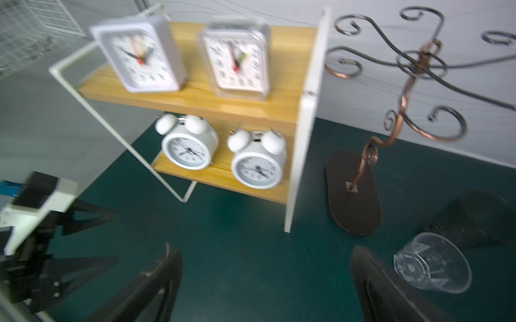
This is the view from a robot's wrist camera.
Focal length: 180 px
Input: Is the white square clock seen at (135,40) narrow enough to fit in the gripper, which opens to 30 millimetres?
Output: no
Input: With respect to the white square clock seen at (135,40), does the round white twin-bell alarm clock seen at (190,140) appear down or up in the frame?
Output: down
Input: Would carrying the round white twin-bell alarm clock seen at (190,140) to the white square clock seen at (135,40) move it farther from the camera or closer to the camera?
Output: closer
